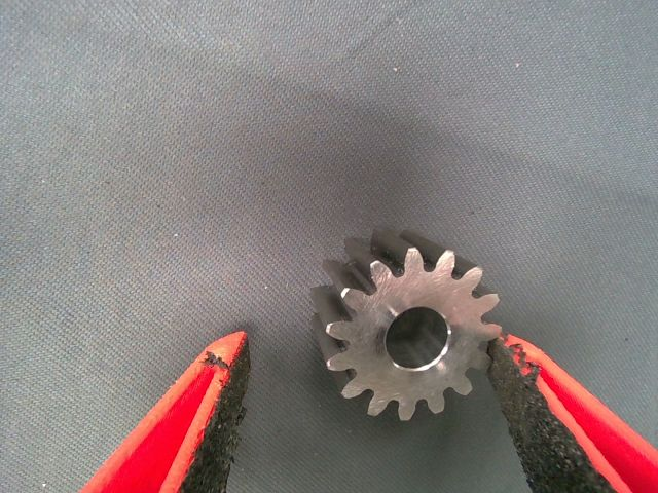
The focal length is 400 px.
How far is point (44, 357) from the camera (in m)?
0.102
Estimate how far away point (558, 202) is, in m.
0.122
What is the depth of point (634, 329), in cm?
14.0
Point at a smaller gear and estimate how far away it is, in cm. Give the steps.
Location: (410, 331)
Opposite edges: (318, 286), (482, 368)
Apparent size = √((482 - 318)² + (368 - 286)²) = 183 px
True size ≈ 4.2 cm
Depth = focal length · true size / apparent size = 400 · 4.2 / 183 = 9.2 cm
